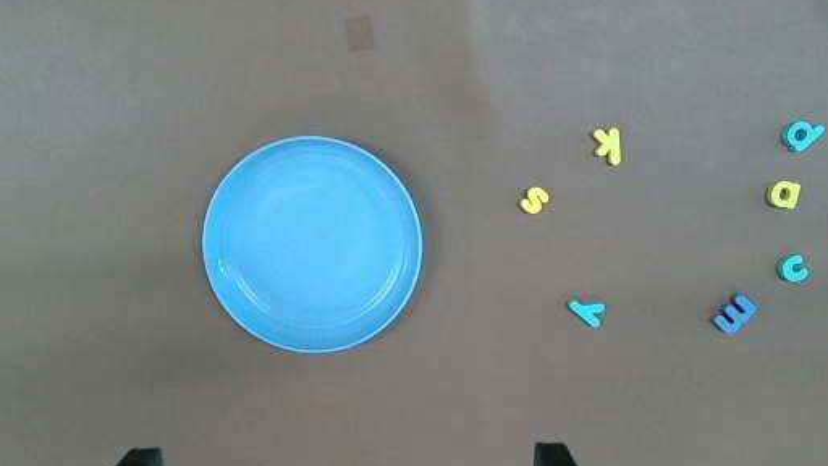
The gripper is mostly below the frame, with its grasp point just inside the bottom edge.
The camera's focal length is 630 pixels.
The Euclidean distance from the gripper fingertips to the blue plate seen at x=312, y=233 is 42.5 centimeters.
